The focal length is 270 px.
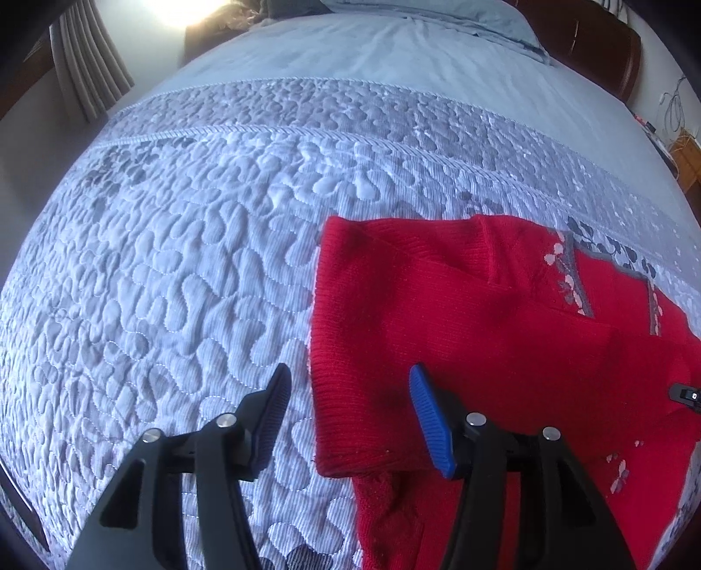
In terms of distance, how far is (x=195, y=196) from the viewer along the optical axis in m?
0.19

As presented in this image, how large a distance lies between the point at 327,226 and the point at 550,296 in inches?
6.67

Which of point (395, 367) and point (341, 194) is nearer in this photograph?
point (395, 367)

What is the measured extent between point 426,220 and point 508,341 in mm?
101

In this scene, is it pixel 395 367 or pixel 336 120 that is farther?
pixel 336 120

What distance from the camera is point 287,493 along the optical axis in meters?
0.11

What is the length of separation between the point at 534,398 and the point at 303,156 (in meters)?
0.26

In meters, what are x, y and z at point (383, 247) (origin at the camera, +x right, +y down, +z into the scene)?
(0.020, -0.030, 0.159)

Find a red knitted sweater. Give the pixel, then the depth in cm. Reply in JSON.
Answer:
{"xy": [503, 333], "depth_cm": 14.1}

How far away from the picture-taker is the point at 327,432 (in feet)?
0.36

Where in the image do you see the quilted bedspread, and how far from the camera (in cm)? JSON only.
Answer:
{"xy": [175, 262], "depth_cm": 16.4}

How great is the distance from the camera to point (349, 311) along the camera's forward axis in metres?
0.14

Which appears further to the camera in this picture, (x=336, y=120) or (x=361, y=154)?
(x=336, y=120)

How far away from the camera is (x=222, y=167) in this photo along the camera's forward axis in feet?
0.67

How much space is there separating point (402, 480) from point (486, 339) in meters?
0.09

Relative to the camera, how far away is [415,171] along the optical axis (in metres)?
0.21

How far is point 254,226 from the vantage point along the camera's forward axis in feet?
0.58

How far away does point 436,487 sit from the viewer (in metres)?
0.11

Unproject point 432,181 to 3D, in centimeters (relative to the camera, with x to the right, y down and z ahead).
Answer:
(7.2, -10.1, 21.0)
